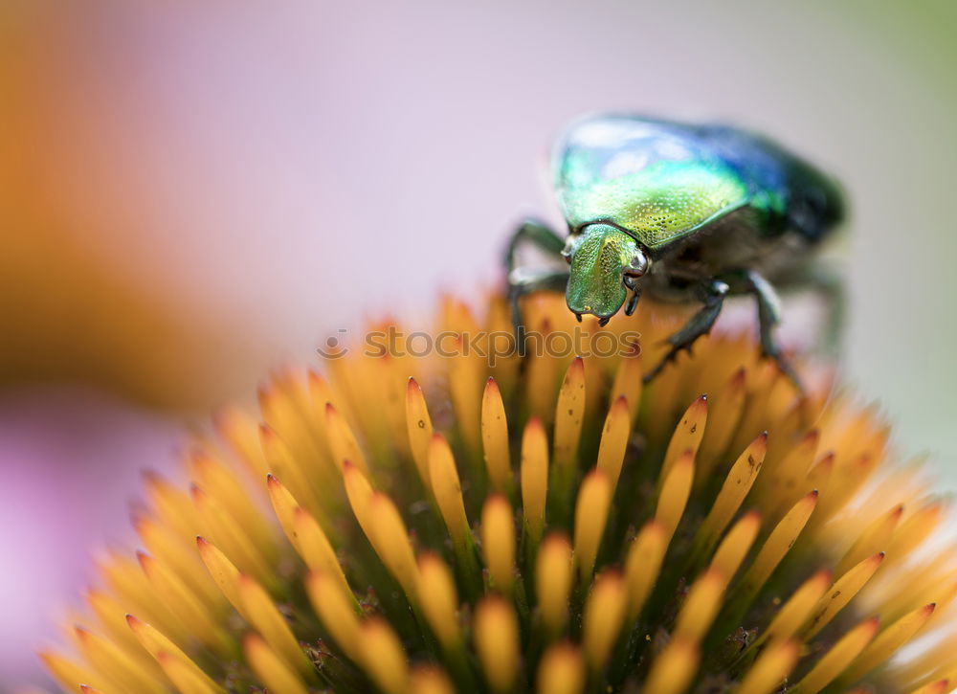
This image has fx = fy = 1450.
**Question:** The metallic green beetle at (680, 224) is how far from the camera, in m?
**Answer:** 0.056 m

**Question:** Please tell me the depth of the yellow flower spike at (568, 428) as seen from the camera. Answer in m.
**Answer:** 0.059 m

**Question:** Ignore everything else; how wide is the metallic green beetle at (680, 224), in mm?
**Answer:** 9 mm

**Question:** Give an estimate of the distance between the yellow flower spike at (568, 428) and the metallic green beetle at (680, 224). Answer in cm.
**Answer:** 0.9 cm

